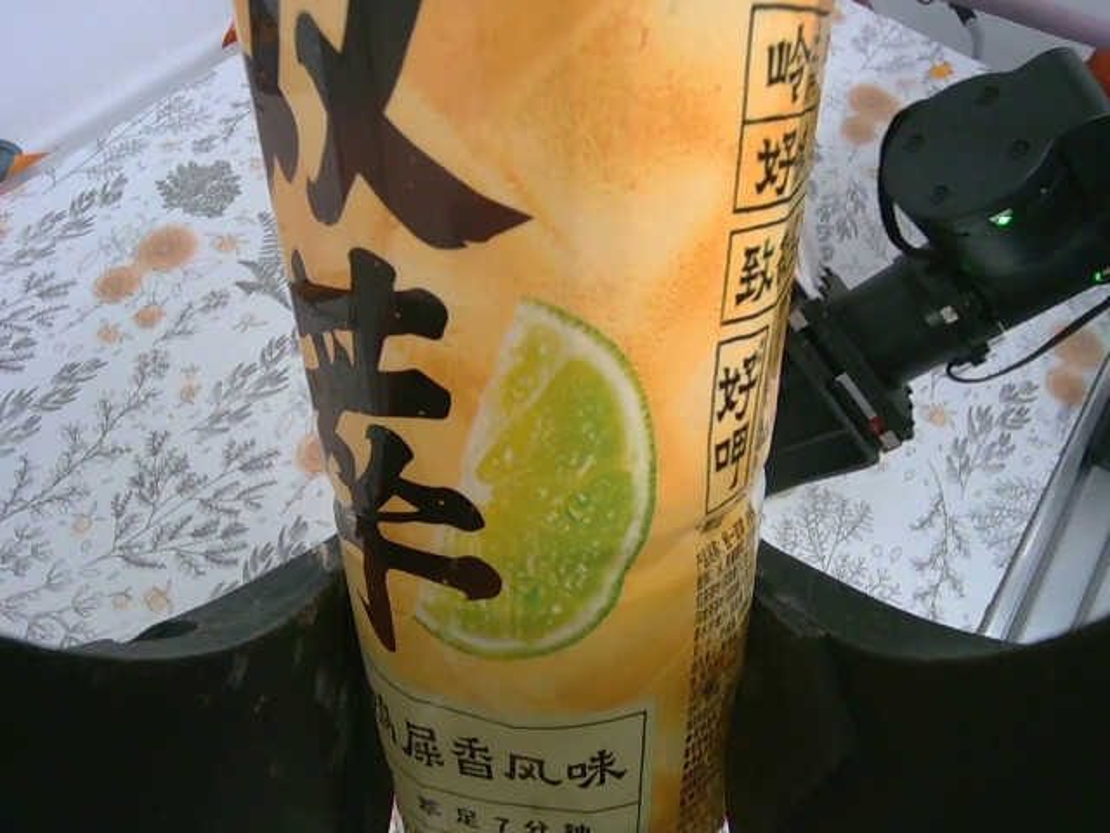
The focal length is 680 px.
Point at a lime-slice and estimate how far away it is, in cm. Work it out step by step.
Position in the image: (561, 450)
Edges: (465, 464), (649, 522)
Span in the image = sqrt((649 - 465)^2 + (522 - 464)^2) = 193 px
Actual span: about 2.2 cm
Distance = focal length * actual span / span in the image = 680 * 2.2 / 193 = 7.8 cm
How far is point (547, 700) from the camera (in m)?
0.085
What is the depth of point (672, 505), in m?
0.078
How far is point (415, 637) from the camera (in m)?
0.085
